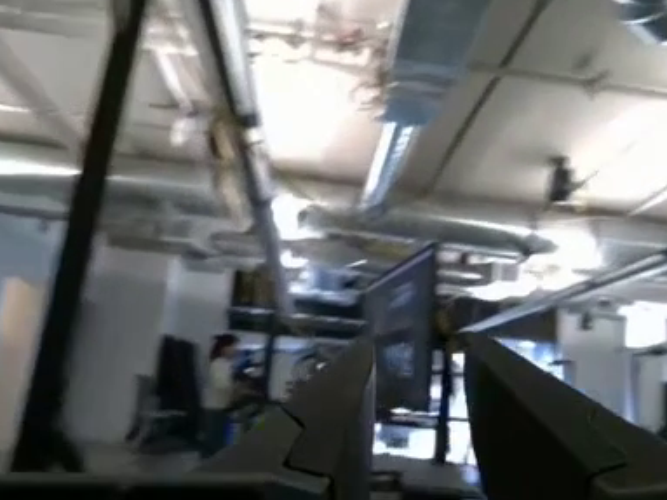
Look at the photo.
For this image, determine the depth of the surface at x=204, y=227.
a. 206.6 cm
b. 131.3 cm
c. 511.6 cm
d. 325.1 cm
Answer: c
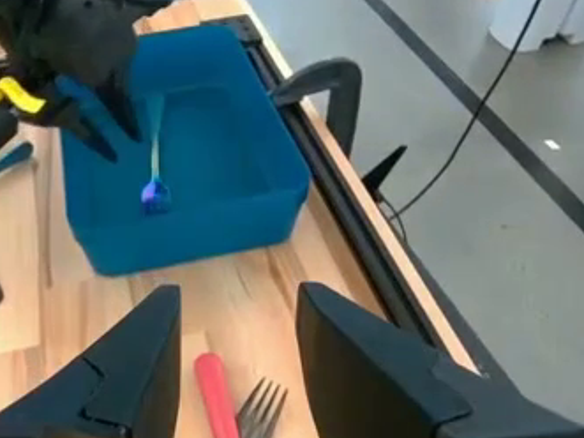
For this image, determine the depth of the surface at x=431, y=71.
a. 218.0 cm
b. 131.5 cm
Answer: a
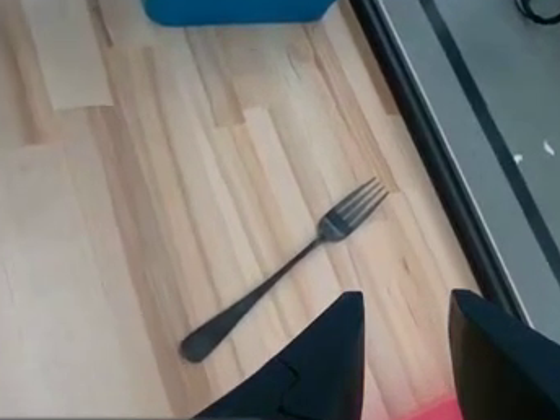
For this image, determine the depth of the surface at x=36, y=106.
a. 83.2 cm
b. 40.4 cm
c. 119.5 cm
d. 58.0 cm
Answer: b
